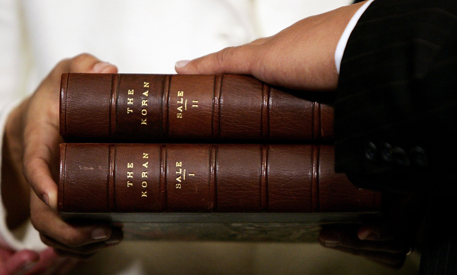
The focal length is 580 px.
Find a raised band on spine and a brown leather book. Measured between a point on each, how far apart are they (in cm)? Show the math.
Raised band on spine: pixel (111, 178), depth ≈ 37.7 cm
Brown leather book: pixel (204, 180), depth ≈ 37.8 cm
Difference across the image ≈ 6.1 cm
Depth difference = 37.8 - 37.7 = 0.1 cm
Total distance = sqrt(difference across the image^2 + depth difference^2) = sqrt(6.1^2 + 0.1^2) = 6.1 cm
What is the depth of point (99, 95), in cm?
38.0
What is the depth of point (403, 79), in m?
0.310
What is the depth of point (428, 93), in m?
0.302
